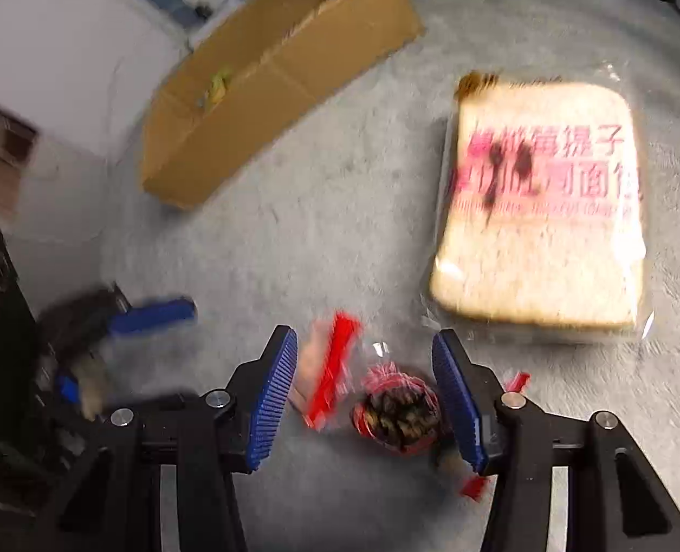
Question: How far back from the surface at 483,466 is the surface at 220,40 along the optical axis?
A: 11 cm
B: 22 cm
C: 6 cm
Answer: B

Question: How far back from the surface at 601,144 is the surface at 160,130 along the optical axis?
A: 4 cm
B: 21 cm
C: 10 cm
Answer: B

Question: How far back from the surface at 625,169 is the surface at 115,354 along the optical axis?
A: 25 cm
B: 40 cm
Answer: A

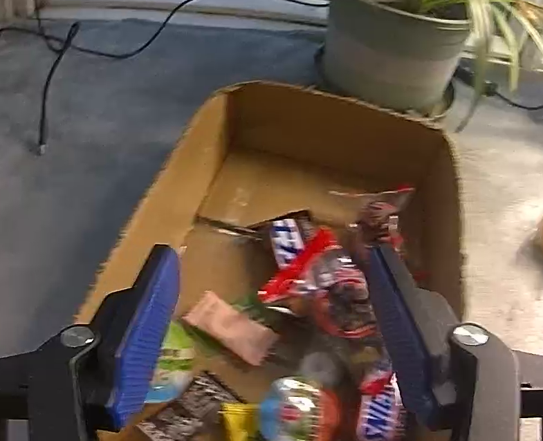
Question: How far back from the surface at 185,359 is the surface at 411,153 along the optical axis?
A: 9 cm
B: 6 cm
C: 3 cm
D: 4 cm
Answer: A

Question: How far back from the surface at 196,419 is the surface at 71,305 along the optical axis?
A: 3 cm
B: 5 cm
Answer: B

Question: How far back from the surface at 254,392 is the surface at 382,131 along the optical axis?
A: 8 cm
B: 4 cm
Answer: A

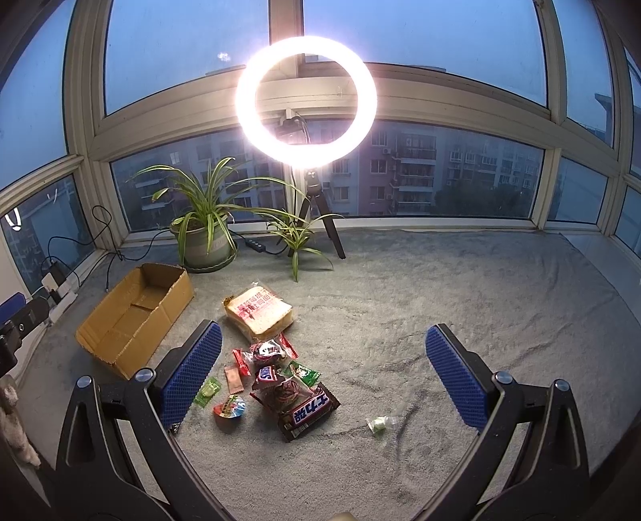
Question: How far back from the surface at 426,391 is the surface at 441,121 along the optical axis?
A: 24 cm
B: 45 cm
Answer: A

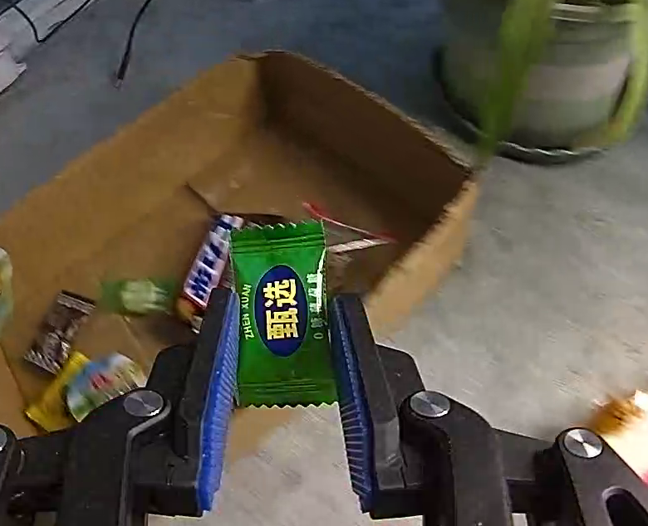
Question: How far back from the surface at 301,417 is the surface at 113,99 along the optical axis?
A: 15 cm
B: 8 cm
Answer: A

